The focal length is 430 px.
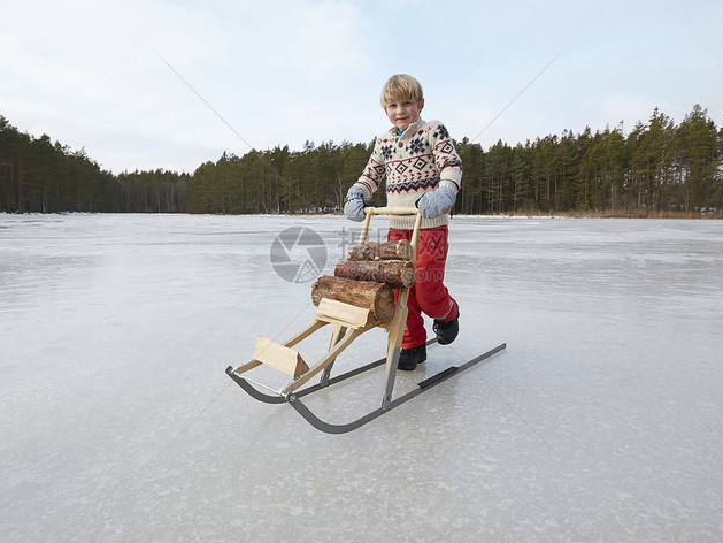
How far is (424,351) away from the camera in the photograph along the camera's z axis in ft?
9.07

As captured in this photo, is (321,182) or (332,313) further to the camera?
(321,182)

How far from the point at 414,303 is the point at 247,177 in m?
79.4

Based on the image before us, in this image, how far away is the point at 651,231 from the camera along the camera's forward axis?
1869cm

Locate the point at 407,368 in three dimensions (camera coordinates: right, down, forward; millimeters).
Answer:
(287, 603, 2720)

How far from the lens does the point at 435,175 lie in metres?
2.48

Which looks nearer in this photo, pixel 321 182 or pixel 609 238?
pixel 609 238

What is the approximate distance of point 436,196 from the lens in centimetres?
216

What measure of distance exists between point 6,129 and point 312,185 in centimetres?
3876

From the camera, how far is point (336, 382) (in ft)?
8.00

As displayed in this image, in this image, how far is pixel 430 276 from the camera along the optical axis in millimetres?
2423

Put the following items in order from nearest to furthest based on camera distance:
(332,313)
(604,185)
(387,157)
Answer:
(332,313) < (387,157) < (604,185)

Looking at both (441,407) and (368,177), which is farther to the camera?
(368,177)

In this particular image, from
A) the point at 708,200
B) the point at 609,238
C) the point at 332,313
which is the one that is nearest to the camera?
the point at 332,313

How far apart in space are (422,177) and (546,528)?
1.76 meters

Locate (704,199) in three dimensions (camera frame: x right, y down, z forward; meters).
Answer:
(36.46, -7.71, 45.87)

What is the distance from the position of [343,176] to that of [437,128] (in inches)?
2067

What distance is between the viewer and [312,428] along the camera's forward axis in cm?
192

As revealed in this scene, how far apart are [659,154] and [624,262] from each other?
173 feet

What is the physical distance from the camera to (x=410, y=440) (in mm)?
1827

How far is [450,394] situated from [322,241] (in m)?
11.1

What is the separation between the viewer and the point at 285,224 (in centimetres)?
2588

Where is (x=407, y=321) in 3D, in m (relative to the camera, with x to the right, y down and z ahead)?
(0.28, 0.30, 2.67)
